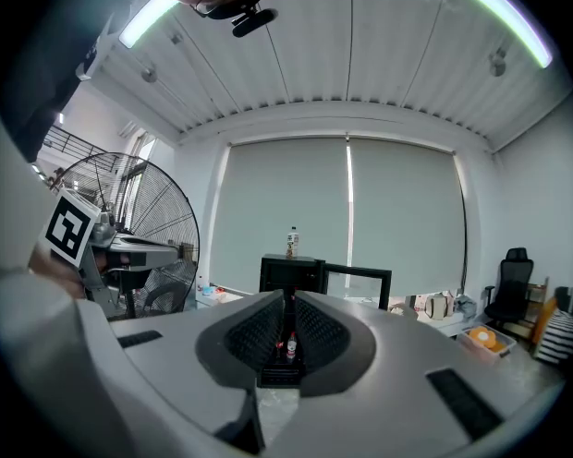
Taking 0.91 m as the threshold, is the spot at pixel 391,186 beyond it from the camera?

Yes.

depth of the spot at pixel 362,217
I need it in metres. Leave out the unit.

1.51

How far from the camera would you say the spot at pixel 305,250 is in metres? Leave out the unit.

1.62

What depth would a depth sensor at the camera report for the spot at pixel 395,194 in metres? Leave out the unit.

1.44

